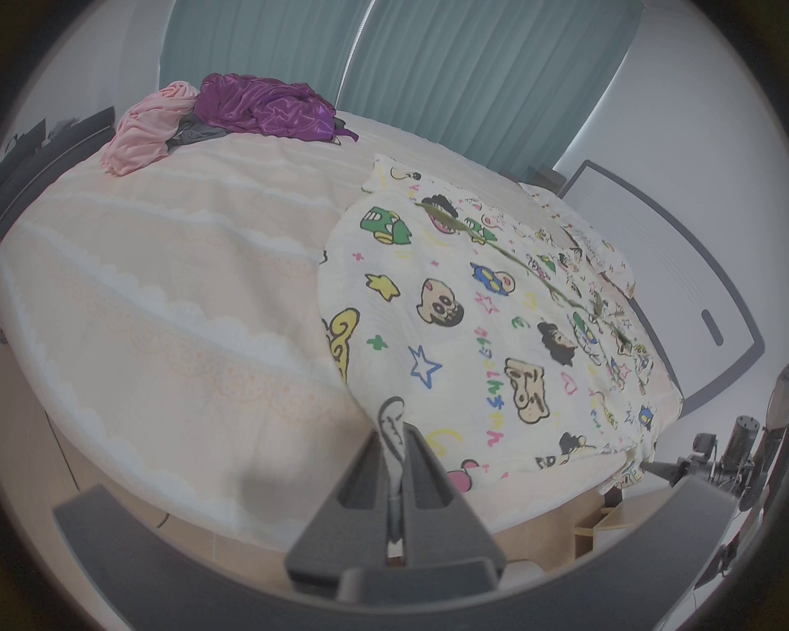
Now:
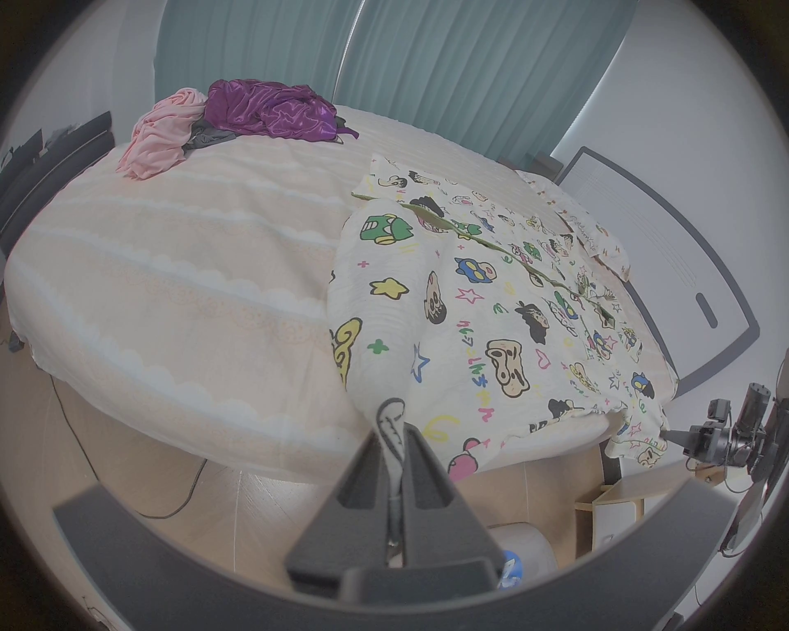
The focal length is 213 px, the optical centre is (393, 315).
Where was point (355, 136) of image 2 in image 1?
[354, 138]
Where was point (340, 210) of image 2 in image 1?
[326, 213]
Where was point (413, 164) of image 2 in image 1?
[417, 168]
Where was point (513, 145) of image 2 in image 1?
[516, 158]
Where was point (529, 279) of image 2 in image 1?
[549, 296]
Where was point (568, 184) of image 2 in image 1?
[571, 198]
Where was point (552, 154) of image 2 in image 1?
[555, 167]
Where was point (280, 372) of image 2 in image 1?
[222, 442]
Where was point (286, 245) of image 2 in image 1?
[250, 254]
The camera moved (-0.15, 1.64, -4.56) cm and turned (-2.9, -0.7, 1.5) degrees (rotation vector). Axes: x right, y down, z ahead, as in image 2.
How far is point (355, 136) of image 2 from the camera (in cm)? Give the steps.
Match in image 1: (354, 138)
Lens distortion: too large to triangulate
Depth ≈ 43.2 cm
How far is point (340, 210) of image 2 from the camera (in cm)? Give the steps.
Match in image 1: (326, 213)
Lens distortion: too large to triangulate
Depth ≈ 21.9 cm
